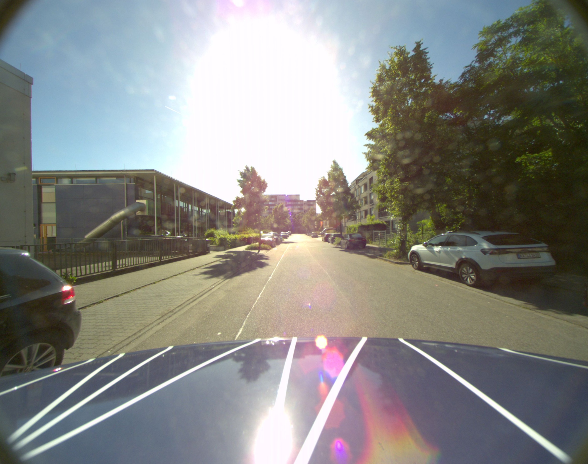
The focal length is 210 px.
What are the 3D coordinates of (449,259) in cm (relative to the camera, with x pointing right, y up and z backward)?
(476, -78, -635)

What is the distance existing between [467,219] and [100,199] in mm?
27594

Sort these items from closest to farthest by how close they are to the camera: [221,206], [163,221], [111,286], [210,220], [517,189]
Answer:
[111,286] → [517,189] → [163,221] → [210,220] → [221,206]

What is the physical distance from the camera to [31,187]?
8.92 m

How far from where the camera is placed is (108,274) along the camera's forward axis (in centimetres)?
712

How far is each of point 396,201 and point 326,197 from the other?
14.2 metres

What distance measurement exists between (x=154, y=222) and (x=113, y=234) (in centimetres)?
362

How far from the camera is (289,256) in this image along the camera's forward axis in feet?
47.1

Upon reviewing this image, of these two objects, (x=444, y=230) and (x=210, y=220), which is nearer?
(x=444, y=230)

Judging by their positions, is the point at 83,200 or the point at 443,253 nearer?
the point at 443,253

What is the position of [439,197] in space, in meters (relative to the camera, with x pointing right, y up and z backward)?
(6.26, 1.60, -8.98)

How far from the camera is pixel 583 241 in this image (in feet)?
24.1

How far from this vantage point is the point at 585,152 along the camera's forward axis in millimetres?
6430

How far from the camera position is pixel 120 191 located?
60.2 ft

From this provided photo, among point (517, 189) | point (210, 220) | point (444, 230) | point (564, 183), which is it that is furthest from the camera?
point (210, 220)

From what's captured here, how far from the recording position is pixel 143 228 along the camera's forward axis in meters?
20.5

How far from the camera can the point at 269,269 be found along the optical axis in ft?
31.2

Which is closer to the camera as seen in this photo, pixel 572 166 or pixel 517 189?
pixel 572 166

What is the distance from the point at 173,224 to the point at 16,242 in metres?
17.1

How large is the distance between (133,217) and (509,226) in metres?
24.9

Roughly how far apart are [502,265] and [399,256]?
19.8 ft

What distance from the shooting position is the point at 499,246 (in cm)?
535

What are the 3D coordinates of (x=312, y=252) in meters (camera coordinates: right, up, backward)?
(1.50, -1.53, -17.79)
